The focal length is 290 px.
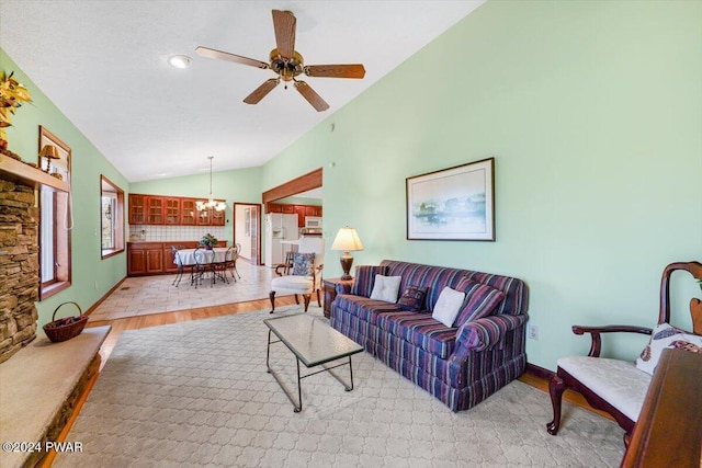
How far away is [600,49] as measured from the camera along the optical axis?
2117 mm

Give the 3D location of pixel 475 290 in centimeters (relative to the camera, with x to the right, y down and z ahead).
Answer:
(107, 49, 251)

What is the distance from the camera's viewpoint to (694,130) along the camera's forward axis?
1751mm

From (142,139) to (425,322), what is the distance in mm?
4944

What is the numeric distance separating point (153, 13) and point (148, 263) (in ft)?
24.1

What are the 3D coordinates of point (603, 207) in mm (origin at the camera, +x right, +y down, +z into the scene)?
(1833, -191, 2113)

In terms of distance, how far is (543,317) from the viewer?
246 cm

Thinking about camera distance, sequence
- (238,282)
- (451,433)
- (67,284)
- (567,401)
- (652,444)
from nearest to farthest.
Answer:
1. (652,444)
2. (451,433)
3. (567,401)
4. (67,284)
5. (238,282)

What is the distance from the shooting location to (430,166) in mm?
3428

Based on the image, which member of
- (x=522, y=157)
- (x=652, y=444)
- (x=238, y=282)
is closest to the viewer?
(x=652, y=444)

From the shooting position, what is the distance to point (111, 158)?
17.6 feet

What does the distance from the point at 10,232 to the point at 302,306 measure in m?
3.38

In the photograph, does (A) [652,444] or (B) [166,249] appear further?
(B) [166,249]

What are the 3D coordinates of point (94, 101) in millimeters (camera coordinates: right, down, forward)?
(-2759, -1430, 3141)

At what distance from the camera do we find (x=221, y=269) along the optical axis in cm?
697

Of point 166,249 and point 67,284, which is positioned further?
point 166,249

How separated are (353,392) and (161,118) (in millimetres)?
4123

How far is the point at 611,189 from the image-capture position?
2078 mm

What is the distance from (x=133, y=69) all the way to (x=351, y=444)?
3.55m

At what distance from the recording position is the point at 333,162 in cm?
527

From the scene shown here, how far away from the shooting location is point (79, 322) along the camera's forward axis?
2631 mm

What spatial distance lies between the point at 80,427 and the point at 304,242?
11.7 ft

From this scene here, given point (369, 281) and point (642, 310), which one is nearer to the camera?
point (642, 310)
